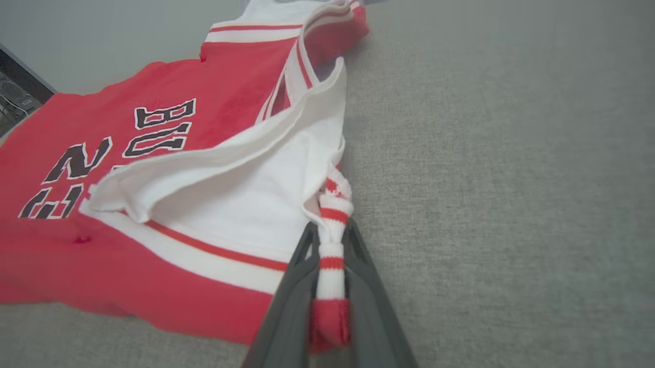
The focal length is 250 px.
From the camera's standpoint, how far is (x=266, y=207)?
113mm

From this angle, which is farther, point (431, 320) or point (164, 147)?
point (164, 147)

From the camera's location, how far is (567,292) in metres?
0.074

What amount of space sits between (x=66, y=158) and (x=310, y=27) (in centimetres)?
23.2

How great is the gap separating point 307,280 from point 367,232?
0.124ft

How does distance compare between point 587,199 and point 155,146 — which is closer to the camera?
point 587,199

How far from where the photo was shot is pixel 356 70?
0.166 meters

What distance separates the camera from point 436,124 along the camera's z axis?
12.1cm

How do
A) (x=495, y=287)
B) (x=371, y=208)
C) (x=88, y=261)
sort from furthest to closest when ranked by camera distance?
(x=88, y=261), (x=371, y=208), (x=495, y=287)

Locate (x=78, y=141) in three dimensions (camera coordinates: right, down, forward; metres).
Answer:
(-0.222, -0.056, 0.217)

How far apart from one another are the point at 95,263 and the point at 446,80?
8.25 inches

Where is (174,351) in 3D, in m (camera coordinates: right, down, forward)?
(-0.062, 0.061, 0.101)

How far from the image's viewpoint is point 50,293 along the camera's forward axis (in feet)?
0.423

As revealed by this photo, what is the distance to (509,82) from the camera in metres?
0.125

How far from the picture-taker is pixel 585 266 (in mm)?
76

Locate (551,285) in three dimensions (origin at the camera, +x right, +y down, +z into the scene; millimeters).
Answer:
(70, 26, 76)

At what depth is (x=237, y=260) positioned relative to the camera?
0.348 ft

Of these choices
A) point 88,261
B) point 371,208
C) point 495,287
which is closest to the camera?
point 495,287

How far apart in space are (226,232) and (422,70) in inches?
5.59

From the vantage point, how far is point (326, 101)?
12.0cm

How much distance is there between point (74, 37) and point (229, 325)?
36.36 inches

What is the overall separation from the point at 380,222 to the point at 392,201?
0.41 inches

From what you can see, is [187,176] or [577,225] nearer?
[577,225]
